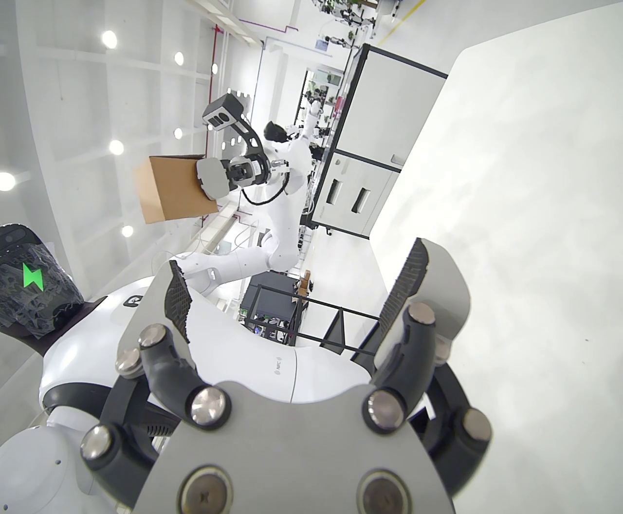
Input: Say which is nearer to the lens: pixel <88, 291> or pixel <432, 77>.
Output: pixel <432, 77>
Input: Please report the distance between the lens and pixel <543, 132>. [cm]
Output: 28.5 cm
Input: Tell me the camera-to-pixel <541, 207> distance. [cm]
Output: 27.0 cm
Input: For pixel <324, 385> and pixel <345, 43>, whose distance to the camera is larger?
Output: pixel <345, 43>
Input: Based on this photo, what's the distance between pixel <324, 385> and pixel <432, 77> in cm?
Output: 107.0 cm
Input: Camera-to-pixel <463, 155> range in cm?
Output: 45.1 cm
